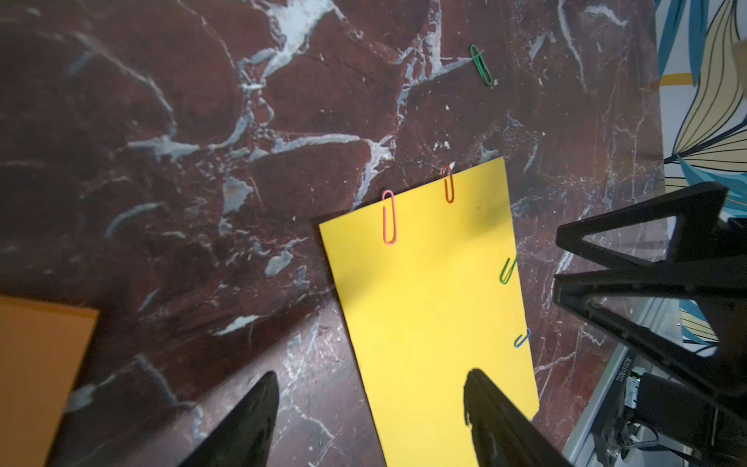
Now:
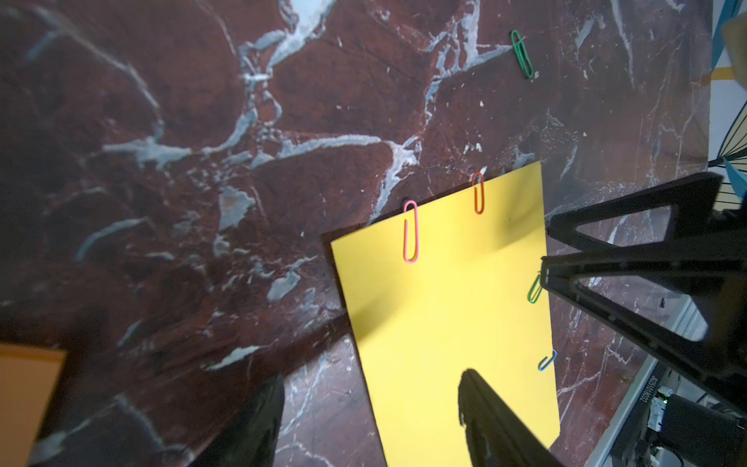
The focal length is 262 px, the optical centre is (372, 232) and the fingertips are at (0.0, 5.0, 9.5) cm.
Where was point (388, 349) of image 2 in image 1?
[374, 324]
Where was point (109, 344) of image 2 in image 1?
[132, 309]
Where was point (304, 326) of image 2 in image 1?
[297, 299]
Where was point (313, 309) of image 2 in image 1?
[305, 284]
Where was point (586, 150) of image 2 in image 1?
[546, 148]
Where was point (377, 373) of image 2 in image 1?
[364, 344]
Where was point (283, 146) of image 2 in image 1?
[276, 143]
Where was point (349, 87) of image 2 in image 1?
[331, 94]
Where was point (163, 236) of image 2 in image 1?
[176, 217]
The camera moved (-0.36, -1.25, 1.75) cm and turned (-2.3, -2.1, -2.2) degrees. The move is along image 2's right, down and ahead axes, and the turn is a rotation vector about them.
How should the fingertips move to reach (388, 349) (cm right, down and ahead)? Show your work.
In image 1: (374, 324)
Lens distortion: small
Corrected for the turn = (374, 324) rotated by (2.3, 2.1, 2.2) degrees = (380, 313)
Parallax in y = 313 − 349 = -36 px
Pixels from centre = 313 − 232 = 81 px
Depth = (focal length × move down − pixels from centre × move ahead) ÷ parallax = (262 × (-1.25) − 81 × 1.75) ÷ (-36) = (-327.5 − 141.75) ÷ (-36) = -469.25 ÷ (-36) = 13.0 cm
Right of the camera ≈ 0.8 cm
Down from the camera ≈ 5.5 cm
Offset = (right, down, depth) − fingertips = (0.8, 5.5, 13.0) − (0.0, 5.0, 9.5) = (0.8, 0.5, 3.5) cm
Between the fingers? no
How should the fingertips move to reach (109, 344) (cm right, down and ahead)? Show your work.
In image 1: (132, 309)
Lens distortion: small
Corrected for the turn = (132, 309) rotated by (2.3, 2.1, 2.2) degrees = (149, 287)
Parallax in y = 287 − 344 = -57 px
Pixels from centre = 287 − 232 = 55 px
Depth = (focal length × move down − pixels from centre × move ahead) ÷ parallax = (262 × (-1.25) − 55 × 1.75) ÷ (-57) = (-327.5 − 96.25) ÷ (-57) = -423.75 ÷ (-57) = 7.4 cm
Right of the camera ≈ -7.5 cm
Down from the camera ≈ 3.0 cm
Offset = (right, down, depth) − fingertips = (-7.5, 3.0, 7.4) − (0.0, 5.0, 9.5) = (-7.5, -2.0, -2.1) cm
Between the fingers? no
